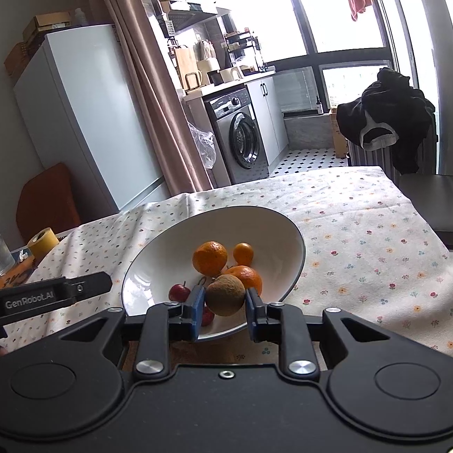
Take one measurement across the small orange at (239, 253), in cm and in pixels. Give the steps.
Physical size ≈ 2.3 cm
Edge pixels: (232, 253), (253, 255)
Size in the image = √((253 - 232)² + (255 - 253)²) = 21 px
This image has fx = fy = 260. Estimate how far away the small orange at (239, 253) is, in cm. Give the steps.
Distance from the camera = focal length · physical size / size in the image = 260 · 2.3 / 21 = 28.5 cm
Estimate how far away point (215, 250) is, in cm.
27.8
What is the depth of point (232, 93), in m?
1.71
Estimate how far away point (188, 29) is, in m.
1.99
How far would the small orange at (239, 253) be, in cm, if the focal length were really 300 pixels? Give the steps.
Distance from the camera = focal length · physical size / size in the image = 300 · 2.3 / 21 = 32.9 cm
